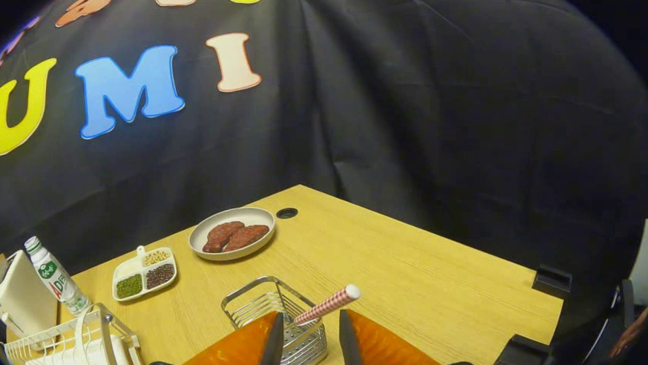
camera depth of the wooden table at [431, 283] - 282 mm.
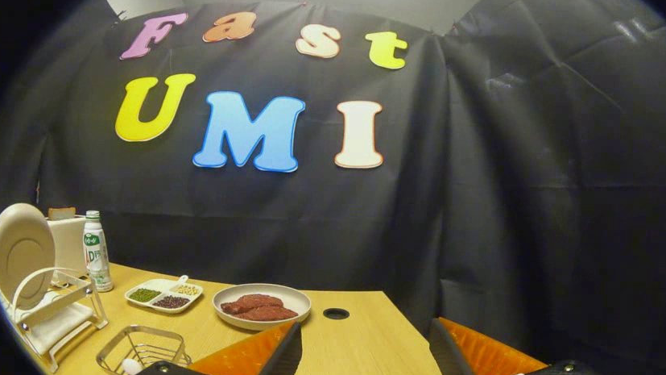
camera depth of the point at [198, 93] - 810 mm.
